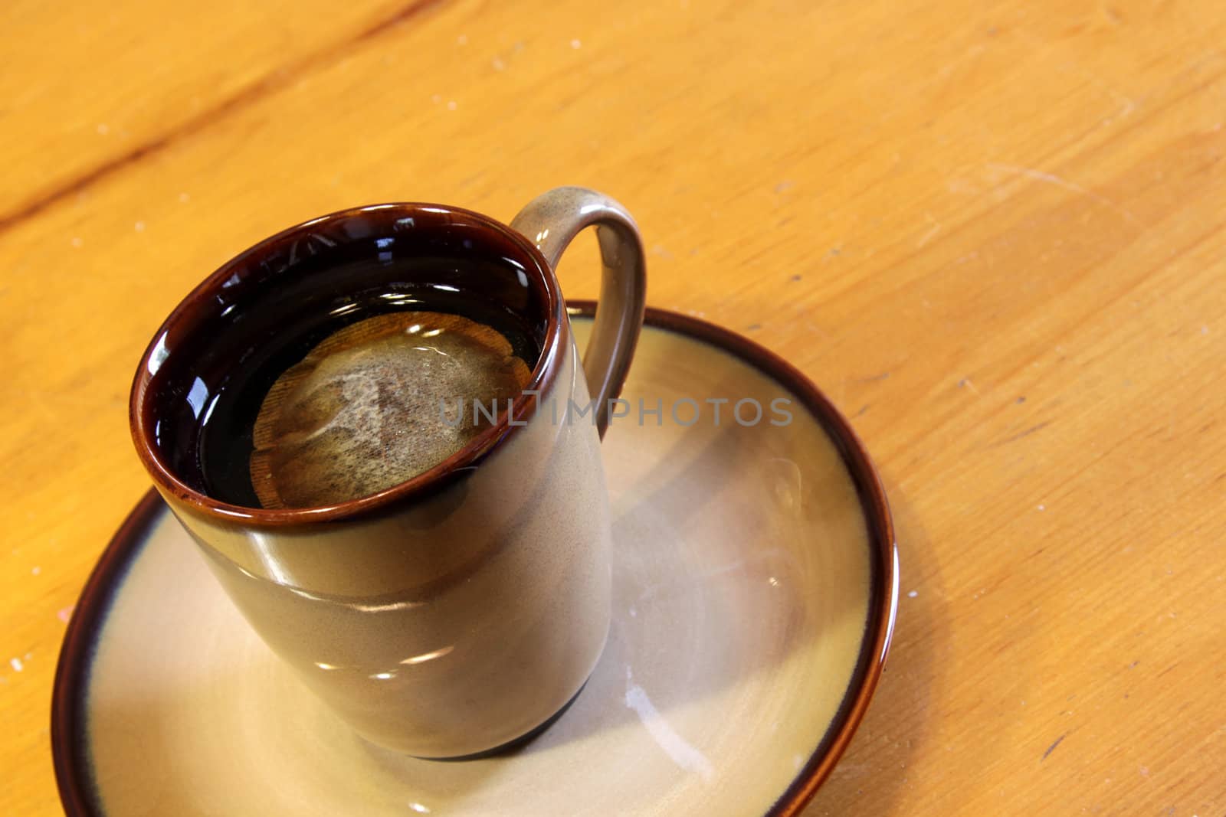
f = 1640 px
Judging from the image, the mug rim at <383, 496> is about 7.7 cm long.
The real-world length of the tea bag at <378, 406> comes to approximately 5.5 cm.
